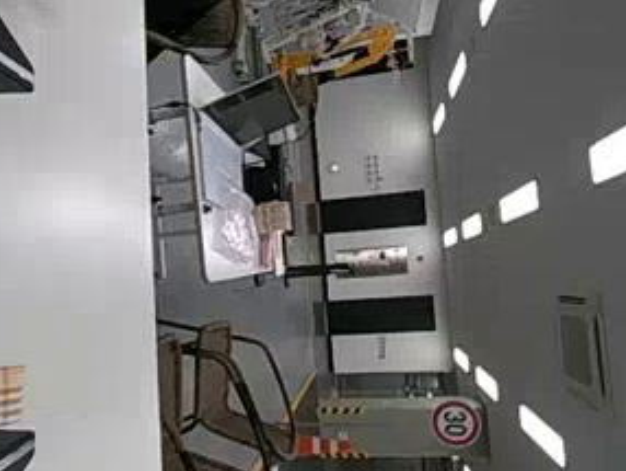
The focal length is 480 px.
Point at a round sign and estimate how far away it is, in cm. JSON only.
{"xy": [456, 419], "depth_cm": 444.7}
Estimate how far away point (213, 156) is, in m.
1.309
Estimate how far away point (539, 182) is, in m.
4.445
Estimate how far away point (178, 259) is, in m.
2.993
